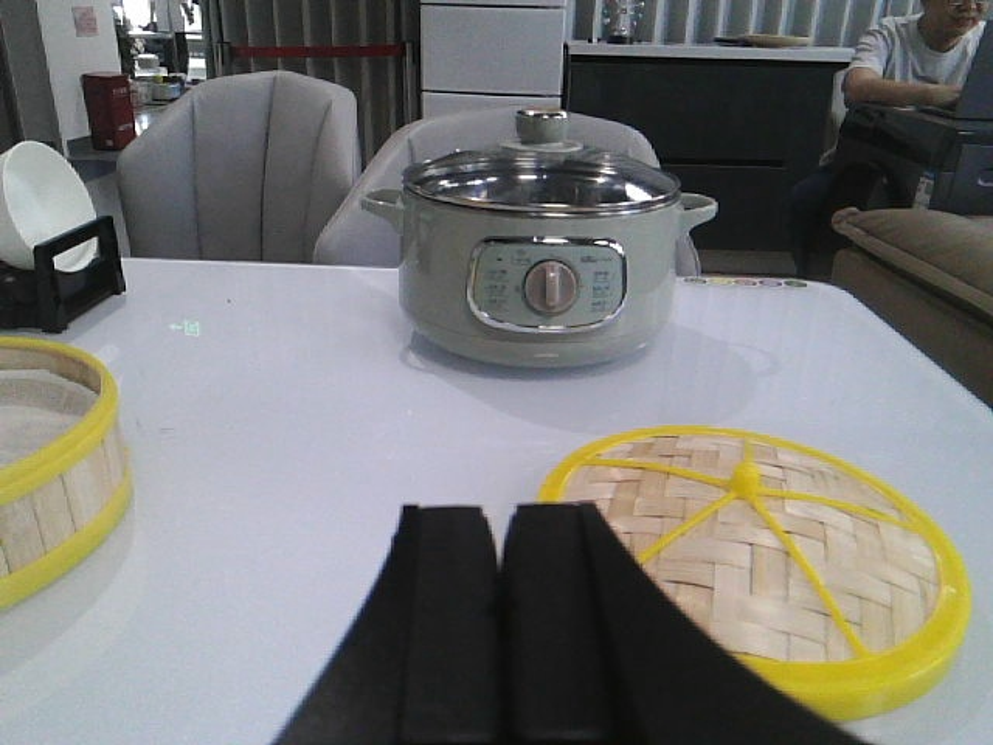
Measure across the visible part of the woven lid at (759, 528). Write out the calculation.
Actual size ≈ 21.6 cm
Endpoints: (635, 430), (943, 673)
Size in the image = √((943 - 635)² + (673 - 430)²) = 392 px
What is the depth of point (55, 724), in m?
0.31
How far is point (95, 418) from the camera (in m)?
0.41
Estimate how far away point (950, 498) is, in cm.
48.1
